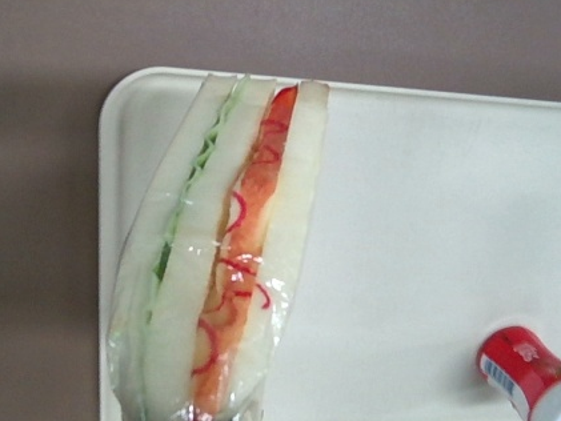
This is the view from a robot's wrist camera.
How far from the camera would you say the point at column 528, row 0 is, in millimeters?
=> 321 millimeters
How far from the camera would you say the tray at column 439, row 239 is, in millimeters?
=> 359 millimeters
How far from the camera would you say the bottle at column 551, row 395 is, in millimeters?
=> 341 millimeters
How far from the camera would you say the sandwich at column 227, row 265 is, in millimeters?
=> 130 millimeters
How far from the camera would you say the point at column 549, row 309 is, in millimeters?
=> 400 millimeters
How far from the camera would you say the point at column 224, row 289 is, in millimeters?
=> 127 millimeters
